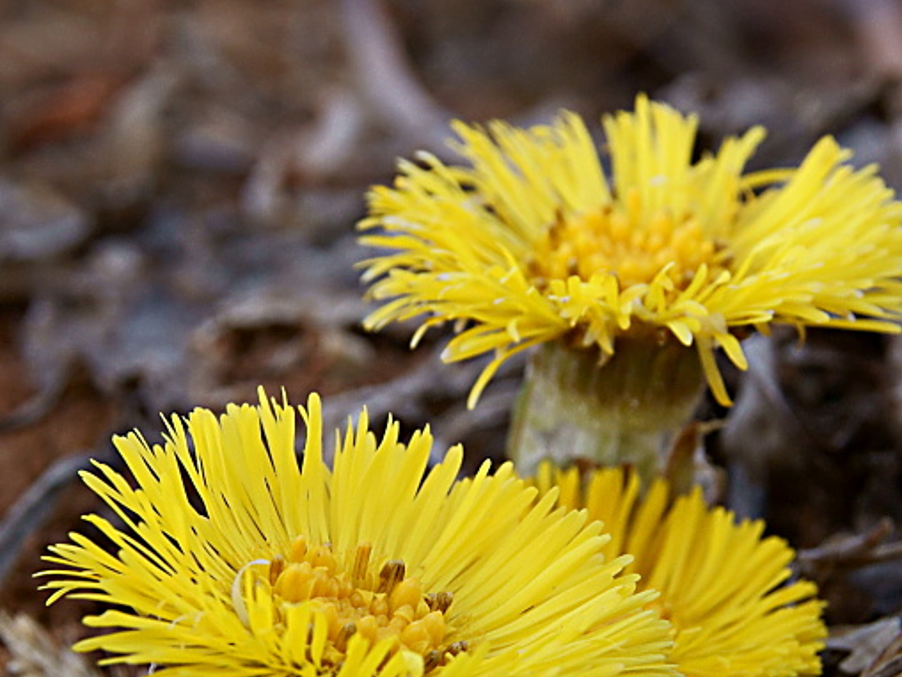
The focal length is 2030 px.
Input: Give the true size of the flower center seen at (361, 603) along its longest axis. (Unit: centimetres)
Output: Measured end to end, the flower center seen at (361, 603) is approximately 1.1 centimetres.
